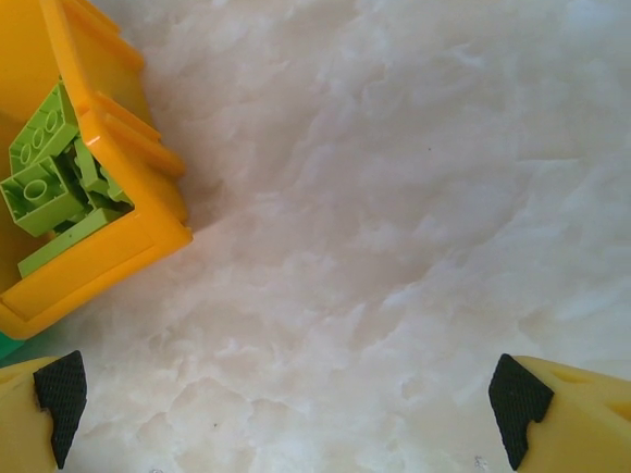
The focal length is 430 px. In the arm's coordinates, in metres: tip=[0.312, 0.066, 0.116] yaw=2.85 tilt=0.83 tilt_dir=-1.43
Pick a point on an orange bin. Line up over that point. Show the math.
Orange bin: pixel (33, 33)
Spot straight below the gripper: (385, 358)
Offset right in the image ≈ -0.193 m
Offset up in the image ≈ 0.193 m
Image right, in the arm's axes = (cos(yaw), sin(yaw)) = (cos(2.85), sin(2.85)) = (-0.958, 0.287)
Image up, in the arm's axes = (-sin(yaw), cos(yaw)) = (-0.287, -0.958)
Move = offset right × image right + offset up × image up = -0.193 × (-0.958, 0.287) + 0.193 × (-0.287, -0.958) = (0.130, -0.240) m
New position = tip + move = (0.312, 0.066) + (0.130, -0.240) = (0.442, -0.174) m
Distance to move = √(0.130² + (-0.240)²) = 0.273 m
Lined up to begin with (within 0.02 m)? 0.273 ≥ 0.02, so no
